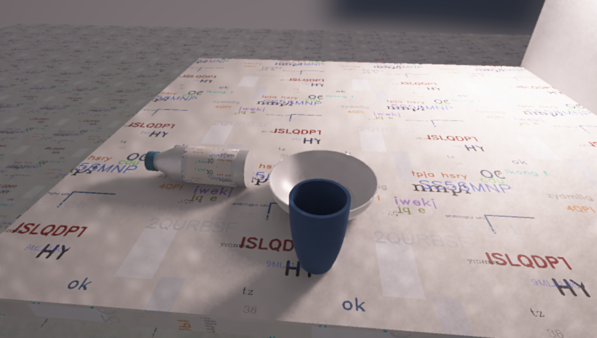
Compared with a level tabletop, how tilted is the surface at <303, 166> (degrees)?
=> 52
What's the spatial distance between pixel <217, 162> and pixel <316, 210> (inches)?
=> 7
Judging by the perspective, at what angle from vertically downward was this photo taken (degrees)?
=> 56
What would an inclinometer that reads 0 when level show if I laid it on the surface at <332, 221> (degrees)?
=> 90
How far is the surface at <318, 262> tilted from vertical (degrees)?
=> 11
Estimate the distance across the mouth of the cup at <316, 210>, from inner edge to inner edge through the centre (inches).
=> 2
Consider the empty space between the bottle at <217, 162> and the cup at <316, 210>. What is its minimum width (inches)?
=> 5
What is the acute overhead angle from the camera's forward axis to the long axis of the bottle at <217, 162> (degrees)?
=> 82
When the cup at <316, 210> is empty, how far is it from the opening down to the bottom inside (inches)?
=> 4
